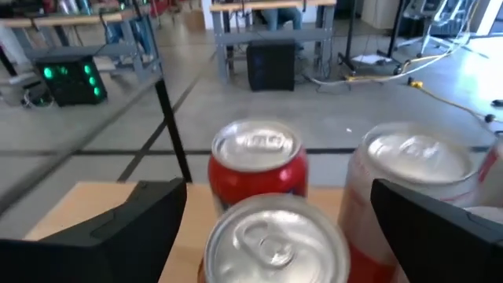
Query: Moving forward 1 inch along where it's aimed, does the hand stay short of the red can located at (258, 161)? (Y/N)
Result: Y
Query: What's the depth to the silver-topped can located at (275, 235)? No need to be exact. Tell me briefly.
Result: Approximately 4 inches.
